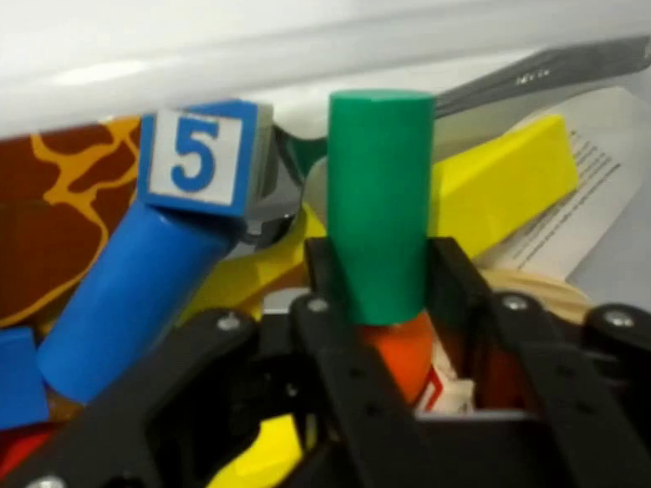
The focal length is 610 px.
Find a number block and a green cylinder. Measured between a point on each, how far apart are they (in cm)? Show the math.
Number block: pixel (195, 157), depth ≈ 15.6 cm
Green cylinder: pixel (379, 175), depth ≈ 15.4 cm
Difference in the image plane ≈ 4.7 cm
Depth difference = 15.6 − 15.4 = 0.2 cm
Total distance = √(difference in the image plane² + depth difference²) = √(4.7² + 0.2²) = 4.7 cm
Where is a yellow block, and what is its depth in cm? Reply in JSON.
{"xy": [505, 185], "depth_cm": 19.2}
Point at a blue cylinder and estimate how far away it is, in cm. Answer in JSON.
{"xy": [132, 300], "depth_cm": 16.8}
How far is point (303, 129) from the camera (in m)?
0.183
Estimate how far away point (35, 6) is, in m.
0.183
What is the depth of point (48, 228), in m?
0.181
